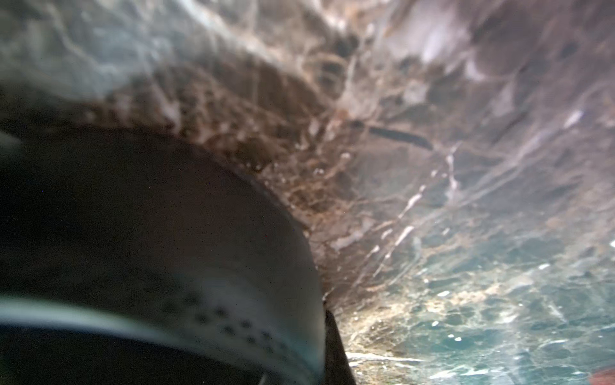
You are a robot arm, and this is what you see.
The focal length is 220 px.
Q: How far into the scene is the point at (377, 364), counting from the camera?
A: 137mm.
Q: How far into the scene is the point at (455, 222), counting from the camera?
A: 67mm.
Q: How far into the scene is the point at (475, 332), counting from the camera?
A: 115mm.
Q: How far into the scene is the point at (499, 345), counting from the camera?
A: 128mm.
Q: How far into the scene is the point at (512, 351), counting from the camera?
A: 135mm.
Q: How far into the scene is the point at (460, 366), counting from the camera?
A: 147mm.
